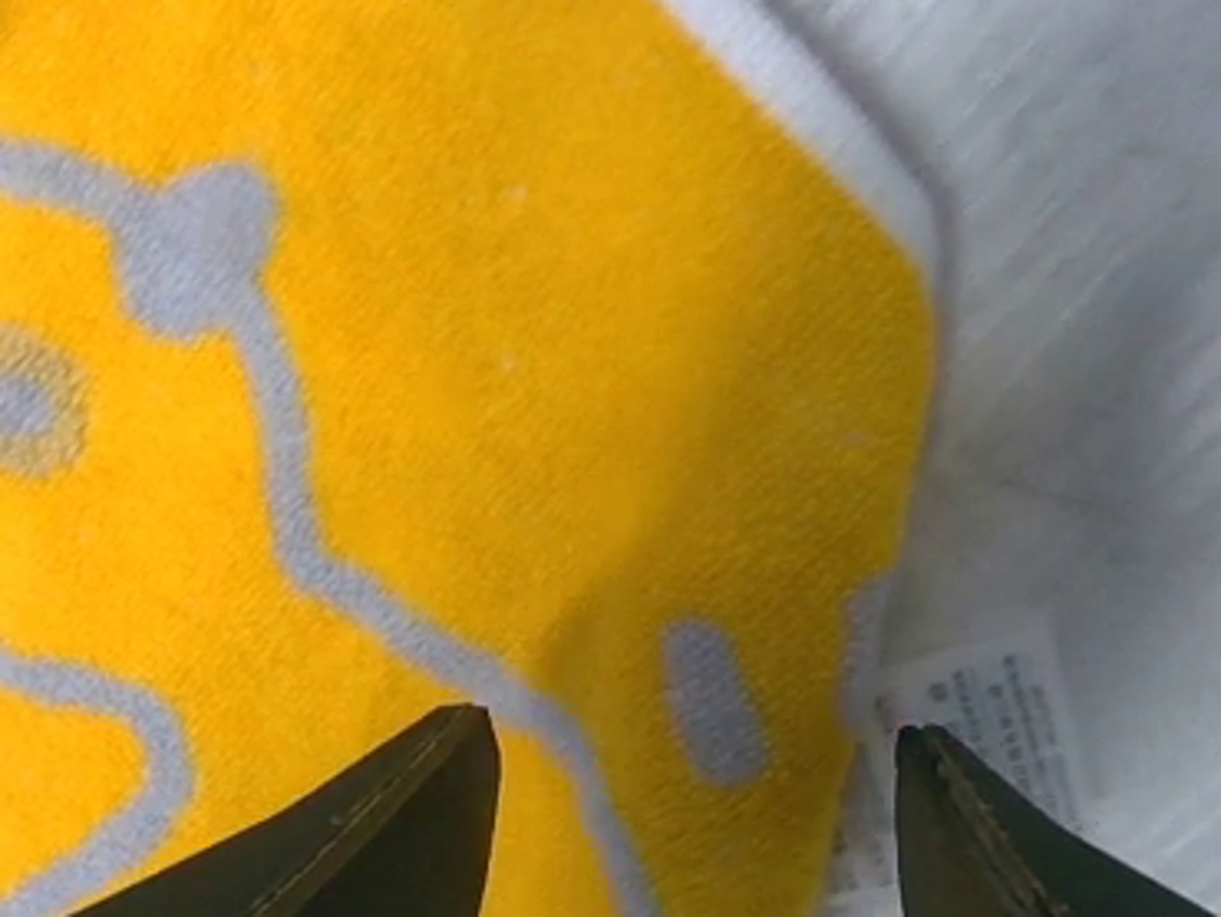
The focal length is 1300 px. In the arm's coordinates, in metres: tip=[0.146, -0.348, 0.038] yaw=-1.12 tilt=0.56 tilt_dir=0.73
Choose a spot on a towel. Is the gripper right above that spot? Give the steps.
Towel: at (301, 288)
Where the gripper would land: (726, 672)
Error right in the image ≈ -0.053 m
Error up in the image ≈ 0.048 m
Image right, in the arm's axes = (cos(yaw), sin(yaw)) = (cos(-1.12), sin(-1.12)) = (0.436, -0.900)
Image up, in the arm's axes = (-sin(yaw), cos(yaw)) = (0.900, 0.436)
Move = error right × image right + error up × image up = -0.053 × (0.436, -0.900) + 0.048 × (0.900, 0.436) = (0.020, 0.069) m
Goal = tip + move = (0.146, -0.348) + (0.020, 0.069) = (0.166, -0.279) m
Length of the move = √(0.020² + 0.069²) = 0.072 m
Lined up (within 0.02 m)? 0.072 ≥ 0.02, so no
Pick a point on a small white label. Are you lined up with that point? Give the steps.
Small white label: at (991, 691)
Where the gripper would land: (726, 672)
Error right in the image ≈ 0.034 m
Error up in the image ≈ 0.000 m
Image right, in the arm's axes = (cos(yaw), sin(yaw)) = (cos(-1.12), sin(-1.12)) = (0.436, -0.900)
Image up, in the arm's axes = (-sin(yaw), cos(yaw)) = (0.900, 0.436)
Move = error right × image right + error up × image up = 0.034 × (0.436, -0.900) + 0.000 × (0.900, 0.436) = (0.015, -0.031) m
Goal = tip + move = (0.146, -0.348) + (0.015, -0.031) = (0.161, -0.379) m
Length of the move = √(0.015² + (-0.031)²) = 0.034 m
Lined up (within 0.02 m)? 0.034 ≥ 0.02, so no
